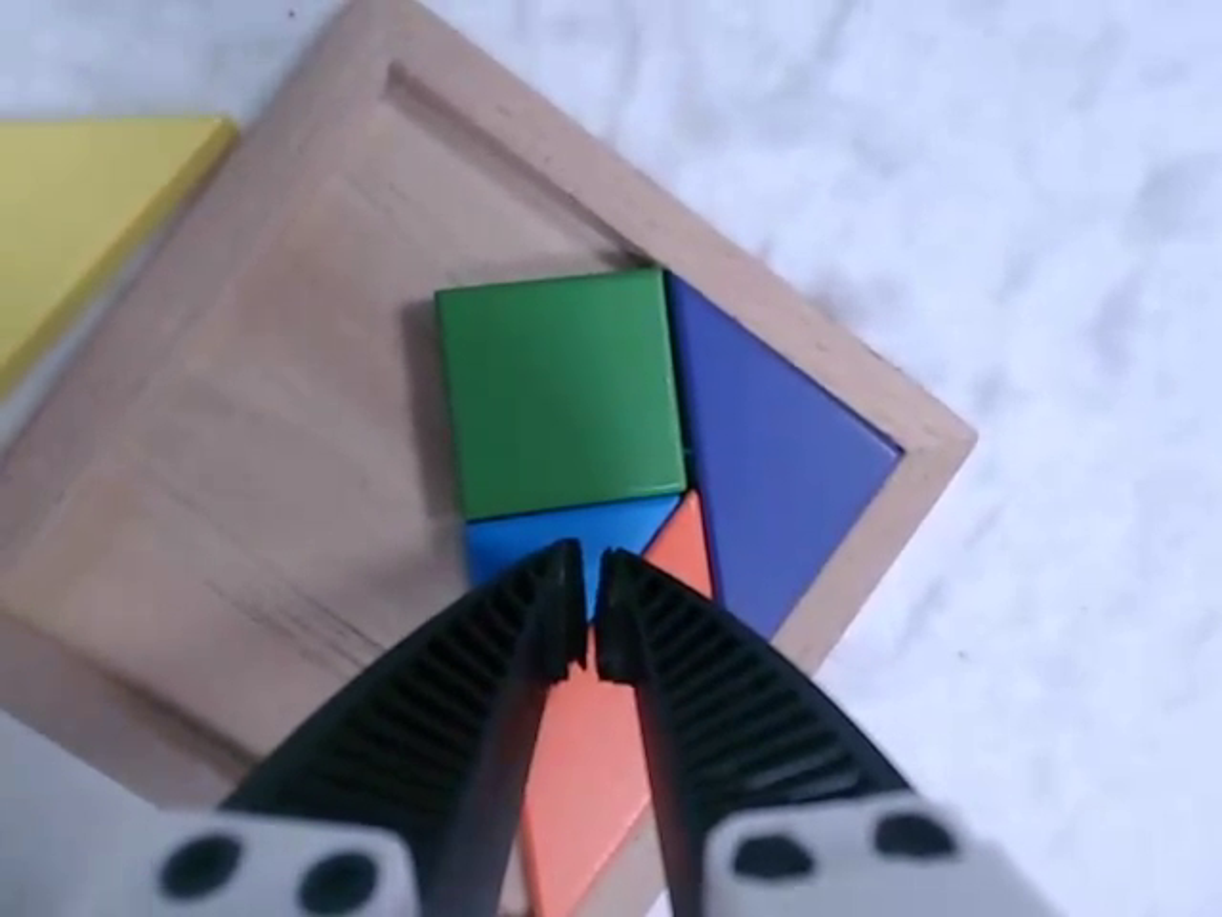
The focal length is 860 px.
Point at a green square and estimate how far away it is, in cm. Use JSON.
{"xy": [558, 363], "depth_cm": 13.2}
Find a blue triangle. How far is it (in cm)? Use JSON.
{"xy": [499, 543], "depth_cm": 13.5}
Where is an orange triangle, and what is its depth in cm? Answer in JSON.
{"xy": [587, 788], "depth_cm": 13.9}
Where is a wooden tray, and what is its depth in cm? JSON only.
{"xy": [231, 524], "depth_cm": 13.5}
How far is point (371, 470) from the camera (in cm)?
13.7
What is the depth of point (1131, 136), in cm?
15.2
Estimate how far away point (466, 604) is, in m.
0.11
